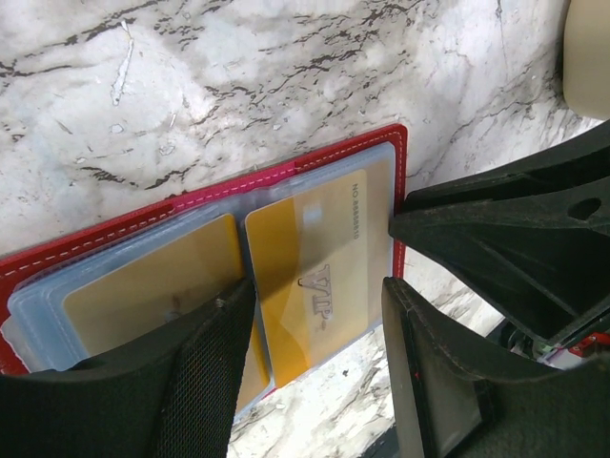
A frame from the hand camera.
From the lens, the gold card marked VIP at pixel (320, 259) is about 17 cm away.
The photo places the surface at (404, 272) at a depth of 22 cm.
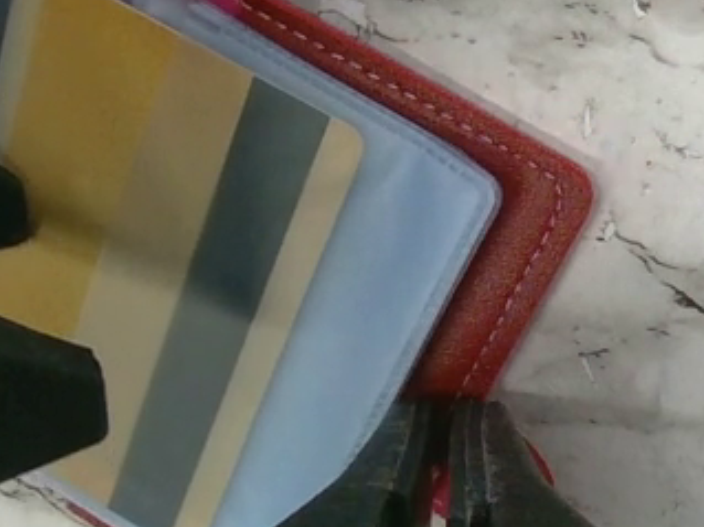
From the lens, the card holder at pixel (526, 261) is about 14 cm away.
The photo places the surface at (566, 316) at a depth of 14 cm.
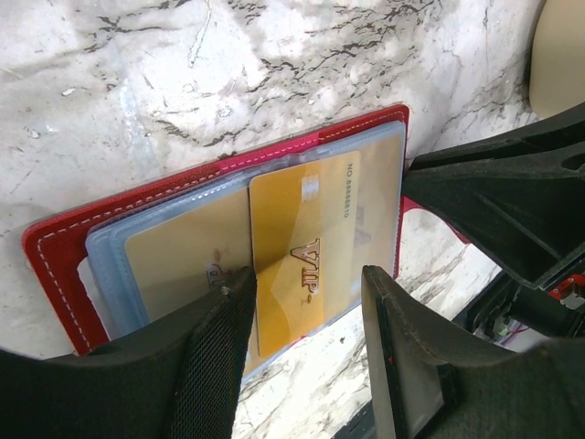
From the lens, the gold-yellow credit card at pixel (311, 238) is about 17 cm away.
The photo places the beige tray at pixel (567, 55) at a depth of 23 cm.
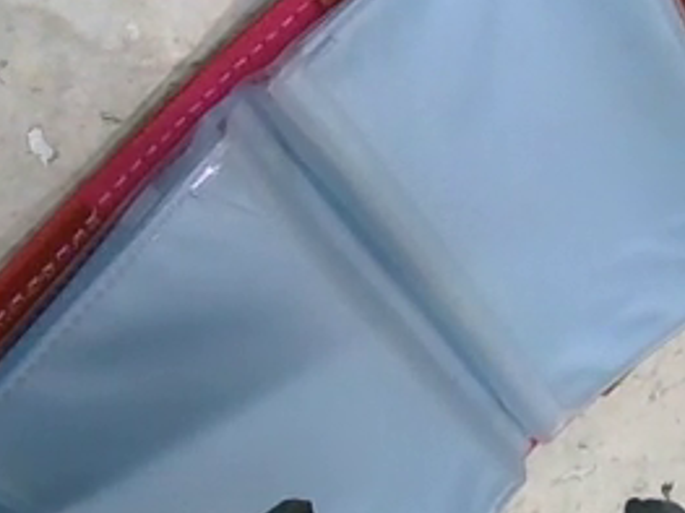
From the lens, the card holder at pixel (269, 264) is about 17 cm away.
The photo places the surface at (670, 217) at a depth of 20 cm.
